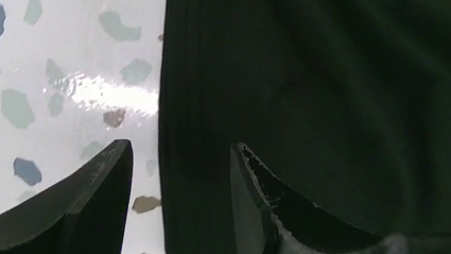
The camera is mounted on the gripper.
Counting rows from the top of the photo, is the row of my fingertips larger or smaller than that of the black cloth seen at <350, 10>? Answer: Larger.
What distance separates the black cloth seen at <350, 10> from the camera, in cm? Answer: Roughly 16.2 centimetres.
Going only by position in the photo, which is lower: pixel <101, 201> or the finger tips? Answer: Pixel <101, 201>.
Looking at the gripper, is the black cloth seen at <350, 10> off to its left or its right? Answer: Right.
